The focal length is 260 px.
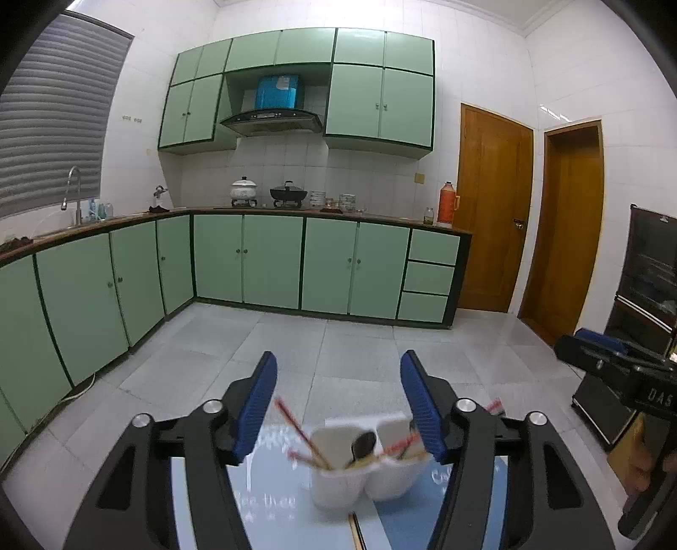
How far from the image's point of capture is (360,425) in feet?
0.937

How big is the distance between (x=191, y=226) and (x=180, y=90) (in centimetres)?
133.0

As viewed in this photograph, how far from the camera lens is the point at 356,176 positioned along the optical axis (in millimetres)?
2112

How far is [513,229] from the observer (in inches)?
84.68

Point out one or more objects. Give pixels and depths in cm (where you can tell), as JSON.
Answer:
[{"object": "white two-compartment utensil holder", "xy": [359, 470], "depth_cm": 22.3}, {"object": "dark spoon", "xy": [364, 444], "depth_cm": 26.0}, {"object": "dark cabinet", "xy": [647, 274]}]

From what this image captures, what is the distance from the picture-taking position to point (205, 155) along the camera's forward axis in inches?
82.56

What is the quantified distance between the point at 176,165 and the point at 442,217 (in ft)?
8.308

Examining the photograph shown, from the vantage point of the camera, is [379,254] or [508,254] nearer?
[379,254]

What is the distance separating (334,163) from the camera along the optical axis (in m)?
2.088

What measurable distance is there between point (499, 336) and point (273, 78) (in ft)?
9.484

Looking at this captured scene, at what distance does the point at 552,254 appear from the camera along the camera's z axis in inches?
77.49

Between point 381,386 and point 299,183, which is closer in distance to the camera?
point 381,386

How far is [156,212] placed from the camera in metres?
1.449

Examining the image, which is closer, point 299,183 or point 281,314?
point 281,314

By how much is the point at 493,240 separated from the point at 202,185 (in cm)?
294.7

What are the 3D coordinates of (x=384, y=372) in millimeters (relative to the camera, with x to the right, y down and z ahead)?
(257, 475, 1393)

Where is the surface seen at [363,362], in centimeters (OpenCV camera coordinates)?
(14.4, 43.8, 147.6)

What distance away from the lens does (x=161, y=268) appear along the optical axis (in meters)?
1.486
